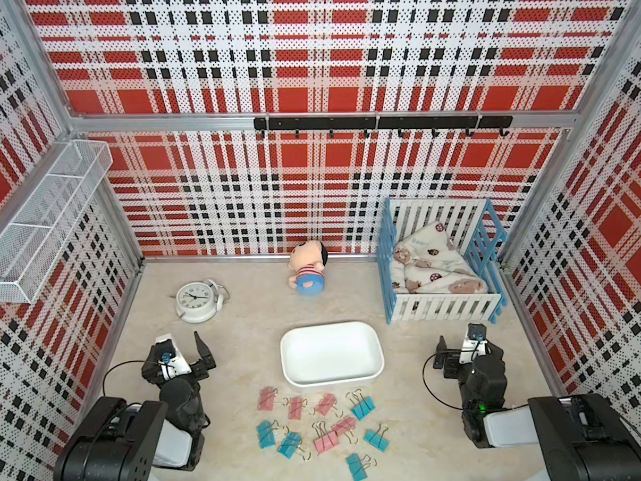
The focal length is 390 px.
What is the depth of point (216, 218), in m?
1.190
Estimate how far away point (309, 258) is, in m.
1.128
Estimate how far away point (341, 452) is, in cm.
85.7
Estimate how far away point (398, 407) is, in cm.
92.8
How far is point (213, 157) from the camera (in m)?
1.017
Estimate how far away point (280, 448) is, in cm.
85.9
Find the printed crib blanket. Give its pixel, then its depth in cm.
(428, 260), 119.1 cm
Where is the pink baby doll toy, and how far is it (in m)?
(308, 258), 1.131 m
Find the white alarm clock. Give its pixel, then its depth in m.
(197, 302), 1.073 m
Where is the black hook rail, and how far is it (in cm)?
(261, 124), 89.9 cm
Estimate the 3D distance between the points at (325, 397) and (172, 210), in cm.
70.3
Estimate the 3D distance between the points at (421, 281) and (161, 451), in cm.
80.8
